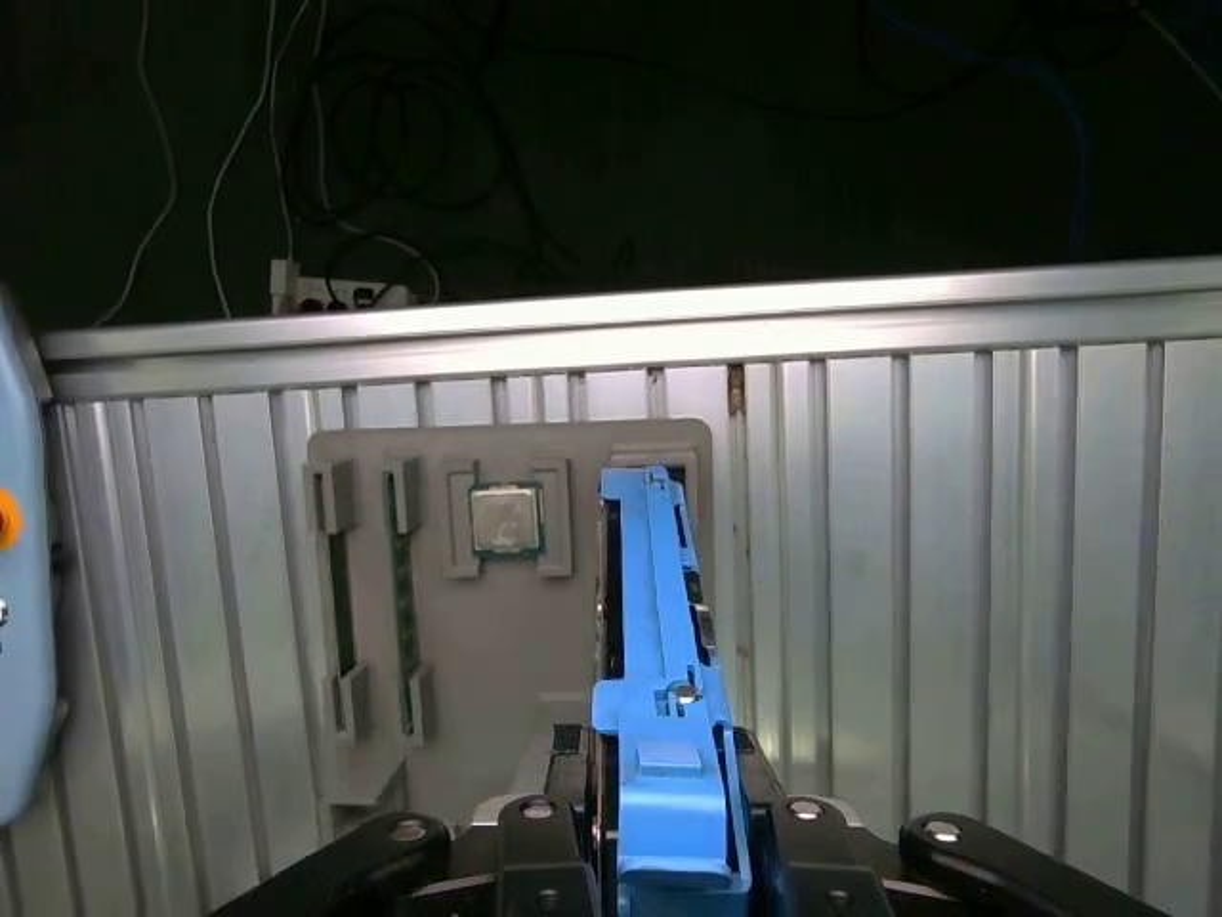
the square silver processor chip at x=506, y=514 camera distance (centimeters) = 37
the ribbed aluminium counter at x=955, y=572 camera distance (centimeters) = 38
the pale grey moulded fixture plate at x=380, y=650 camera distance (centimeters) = 40
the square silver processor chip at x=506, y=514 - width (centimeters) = 4
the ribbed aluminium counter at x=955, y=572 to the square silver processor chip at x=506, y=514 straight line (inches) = 9
